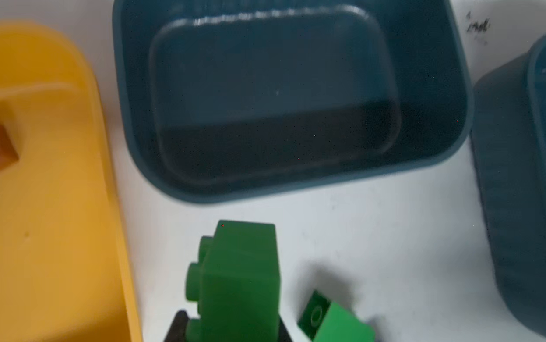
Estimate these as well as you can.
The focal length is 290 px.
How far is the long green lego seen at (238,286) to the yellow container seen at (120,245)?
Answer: Roughly 12.0 cm in a straight line.
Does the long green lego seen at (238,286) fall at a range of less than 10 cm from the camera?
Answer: yes
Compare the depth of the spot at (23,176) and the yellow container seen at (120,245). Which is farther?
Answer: The spot at (23,176) is the more distant one.
